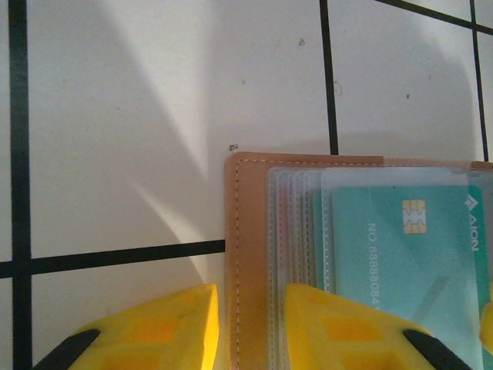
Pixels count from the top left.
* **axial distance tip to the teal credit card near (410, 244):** 1.3 cm
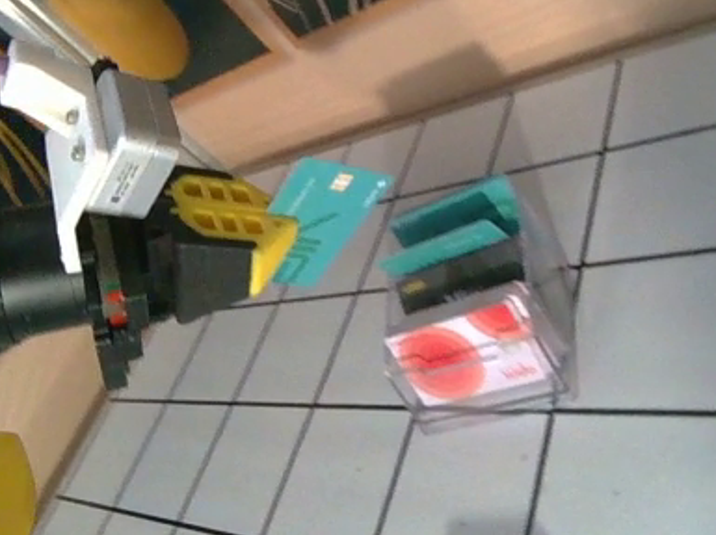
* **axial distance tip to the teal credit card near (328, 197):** 24.7 cm
